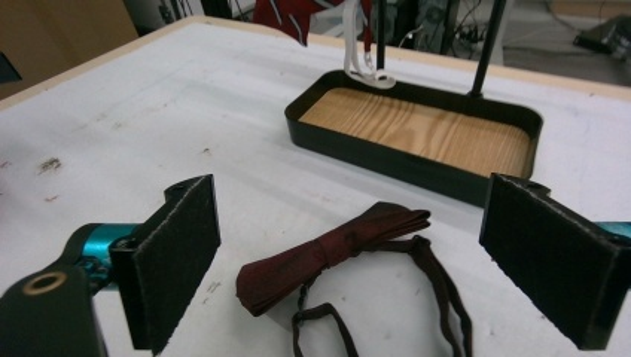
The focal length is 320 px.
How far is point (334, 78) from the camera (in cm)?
34.0
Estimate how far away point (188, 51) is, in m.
0.486
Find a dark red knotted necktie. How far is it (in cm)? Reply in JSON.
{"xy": [270, 277], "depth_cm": 17.1}
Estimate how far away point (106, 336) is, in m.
0.191
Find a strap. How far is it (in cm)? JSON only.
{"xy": [414, 247], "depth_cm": 20.1}
